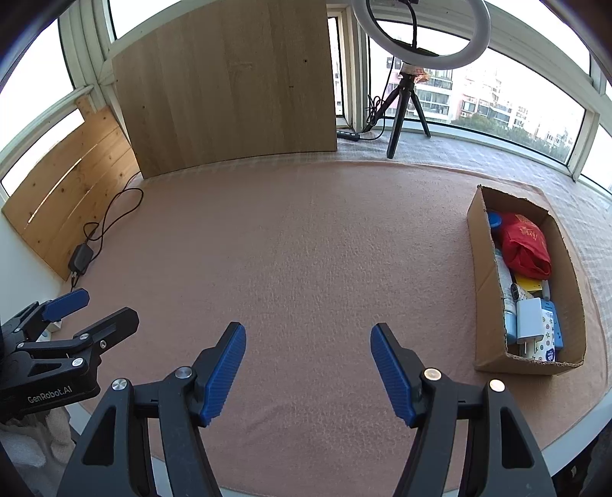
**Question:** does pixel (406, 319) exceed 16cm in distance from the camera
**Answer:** Yes.

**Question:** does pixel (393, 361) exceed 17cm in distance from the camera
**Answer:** No.

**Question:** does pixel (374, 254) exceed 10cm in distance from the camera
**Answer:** Yes.

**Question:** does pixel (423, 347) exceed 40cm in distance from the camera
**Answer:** No.

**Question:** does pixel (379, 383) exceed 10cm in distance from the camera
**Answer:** Yes.

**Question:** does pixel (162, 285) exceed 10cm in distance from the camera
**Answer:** Yes.

